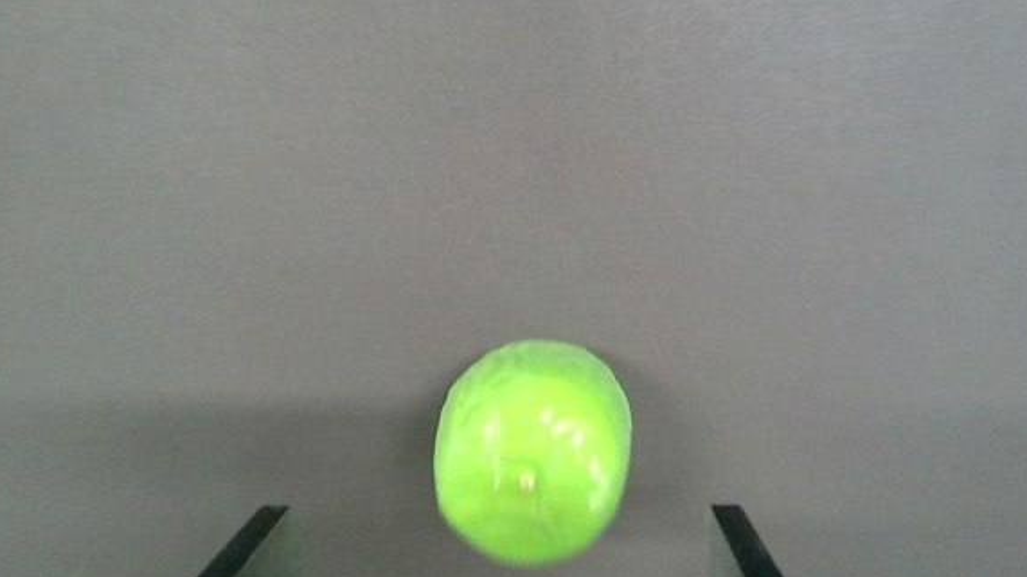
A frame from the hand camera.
How far should the jaws open to grab the apple at (535, 453)? (Unit: centimeters)
7.0 cm.
From this vantage point, how far off is the apple at (535, 453)? (Unit: centimeters)
22.9 cm.
